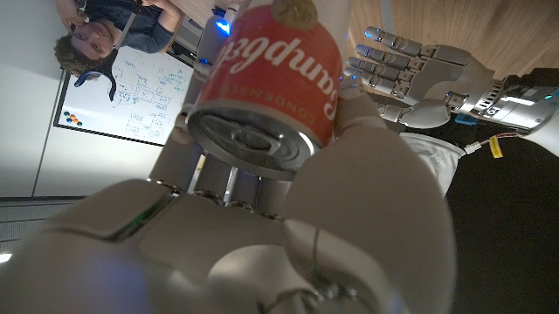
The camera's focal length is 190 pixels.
**Question:** Distance of the spot at pixel (412, 11) from the lens, in meters?
**Answer:** I'd say 0.359m.

**Question:** Which of the spot at pixel (429, 142) and the spot at pixel (498, 114) is the camera farther from?
**Answer:** Probably the spot at pixel (429, 142).

**Question:** Range to the spot at pixel (144, 121), in meters?
**Answer:** Roughly 1.686m.

